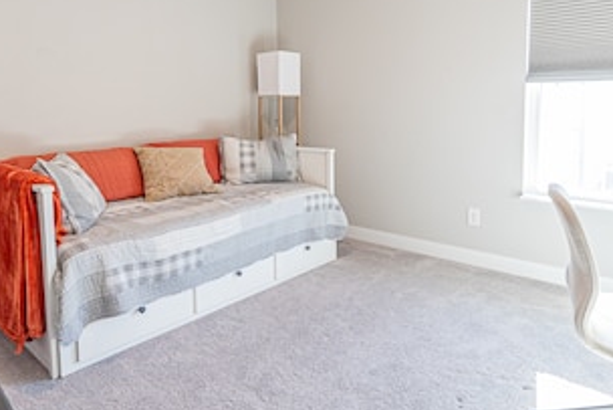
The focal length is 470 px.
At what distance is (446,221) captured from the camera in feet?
11.4

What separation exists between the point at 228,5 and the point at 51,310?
2.82 meters

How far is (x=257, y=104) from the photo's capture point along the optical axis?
166 inches

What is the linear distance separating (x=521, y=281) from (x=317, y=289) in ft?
4.30

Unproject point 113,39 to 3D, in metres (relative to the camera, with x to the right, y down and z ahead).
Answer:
(-1.34, -1.17, 3.06)

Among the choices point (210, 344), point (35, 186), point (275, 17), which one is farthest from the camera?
point (275, 17)

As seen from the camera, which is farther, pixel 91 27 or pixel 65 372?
pixel 91 27

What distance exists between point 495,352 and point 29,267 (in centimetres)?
213

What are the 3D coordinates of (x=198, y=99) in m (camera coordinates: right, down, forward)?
(-0.90, -0.90, 3.74)

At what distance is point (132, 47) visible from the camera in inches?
125

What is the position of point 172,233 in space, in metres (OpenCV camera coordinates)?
(-0.69, 0.12, 2.39)

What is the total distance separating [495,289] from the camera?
3.01 meters

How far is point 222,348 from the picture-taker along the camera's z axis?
2354mm

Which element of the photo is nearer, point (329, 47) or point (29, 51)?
point (29, 51)

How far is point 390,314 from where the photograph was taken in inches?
107

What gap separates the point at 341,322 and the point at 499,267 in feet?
4.36

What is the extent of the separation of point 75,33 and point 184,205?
1343mm

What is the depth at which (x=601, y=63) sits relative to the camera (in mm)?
2638

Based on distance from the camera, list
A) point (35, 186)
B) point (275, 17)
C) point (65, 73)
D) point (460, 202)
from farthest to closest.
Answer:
point (275, 17), point (460, 202), point (65, 73), point (35, 186)

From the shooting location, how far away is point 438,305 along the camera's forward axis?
2.80m

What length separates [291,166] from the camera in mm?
3490

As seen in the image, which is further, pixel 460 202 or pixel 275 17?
pixel 275 17

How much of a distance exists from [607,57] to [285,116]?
2562 millimetres
